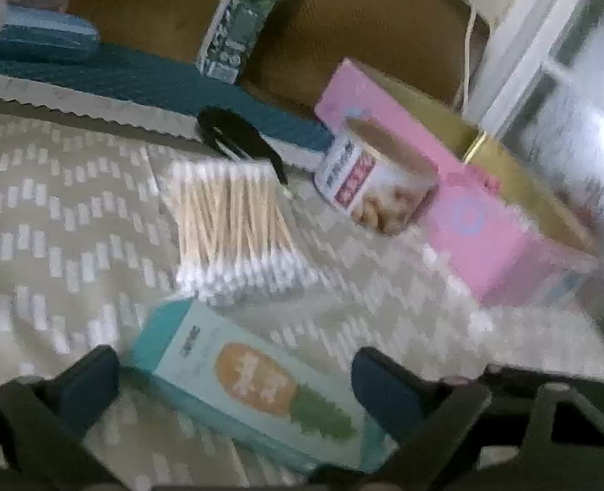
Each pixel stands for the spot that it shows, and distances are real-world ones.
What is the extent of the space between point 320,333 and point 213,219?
7.4 centimetres

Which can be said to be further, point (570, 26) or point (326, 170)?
point (570, 26)

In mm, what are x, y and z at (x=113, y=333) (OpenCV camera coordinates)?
(-68, 32, 159)

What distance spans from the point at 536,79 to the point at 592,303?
384 mm

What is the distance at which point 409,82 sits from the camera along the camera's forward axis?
0.648 metres

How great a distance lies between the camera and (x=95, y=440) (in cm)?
12.6

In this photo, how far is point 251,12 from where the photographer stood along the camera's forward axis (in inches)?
17.83

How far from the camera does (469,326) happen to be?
311 millimetres

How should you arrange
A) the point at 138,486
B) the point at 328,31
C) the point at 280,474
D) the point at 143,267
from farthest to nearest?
the point at 328,31 > the point at 143,267 > the point at 280,474 > the point at 138,486

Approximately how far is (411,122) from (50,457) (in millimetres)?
386

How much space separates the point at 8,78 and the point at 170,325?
226 mm

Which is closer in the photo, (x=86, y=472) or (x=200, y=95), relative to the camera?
(x=86, y=472)

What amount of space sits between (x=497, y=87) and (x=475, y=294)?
0.563 metres

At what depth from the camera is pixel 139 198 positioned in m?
0.231

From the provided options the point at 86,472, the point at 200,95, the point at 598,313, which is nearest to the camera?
the point at 86,472

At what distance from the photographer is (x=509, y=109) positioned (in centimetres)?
74.6

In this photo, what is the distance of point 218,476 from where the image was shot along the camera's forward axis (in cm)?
14.0

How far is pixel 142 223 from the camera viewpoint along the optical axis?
21.6cm

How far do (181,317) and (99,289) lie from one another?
3.5 centimetres

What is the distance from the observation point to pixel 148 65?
41.1 cm

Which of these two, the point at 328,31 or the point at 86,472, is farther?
the point at 328,31

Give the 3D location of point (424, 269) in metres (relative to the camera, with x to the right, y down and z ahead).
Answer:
(0.090, 0.018, 0.337)

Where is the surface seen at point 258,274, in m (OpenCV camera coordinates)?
(-0.019, 0.013, 0.206)
